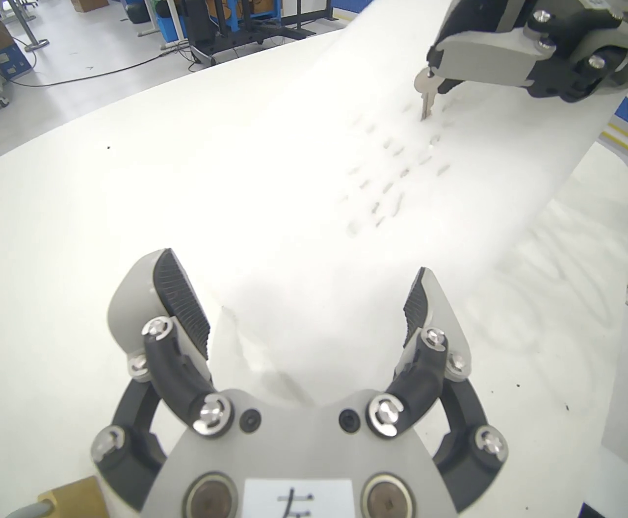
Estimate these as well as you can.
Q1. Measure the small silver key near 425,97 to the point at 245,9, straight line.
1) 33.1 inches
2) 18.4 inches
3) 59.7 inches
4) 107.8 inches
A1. 4

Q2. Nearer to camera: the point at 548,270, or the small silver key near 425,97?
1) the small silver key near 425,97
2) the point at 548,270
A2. 1

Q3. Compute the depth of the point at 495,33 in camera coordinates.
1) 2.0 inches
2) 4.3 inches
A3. 2

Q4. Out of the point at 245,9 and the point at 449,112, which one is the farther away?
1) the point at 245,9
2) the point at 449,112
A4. 1

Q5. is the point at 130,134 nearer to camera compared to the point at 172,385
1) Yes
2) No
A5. 2

